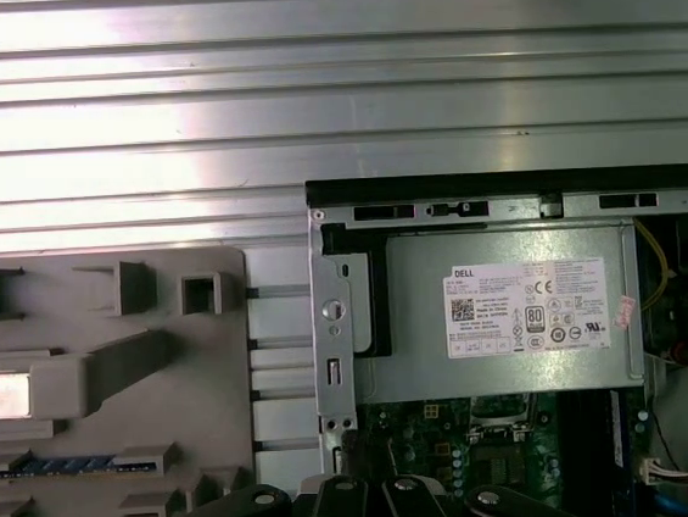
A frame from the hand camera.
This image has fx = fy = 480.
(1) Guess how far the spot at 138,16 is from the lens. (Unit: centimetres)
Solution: 38.6 centimetres.
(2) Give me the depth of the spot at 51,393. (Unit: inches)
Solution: 9.0 inches.
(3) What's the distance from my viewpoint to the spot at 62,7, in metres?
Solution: 0.384 metres.
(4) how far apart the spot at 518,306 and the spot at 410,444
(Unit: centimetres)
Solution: 18.0 centimetres.
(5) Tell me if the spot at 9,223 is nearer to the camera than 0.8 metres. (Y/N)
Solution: Y.
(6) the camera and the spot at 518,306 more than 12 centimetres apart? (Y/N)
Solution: Y.
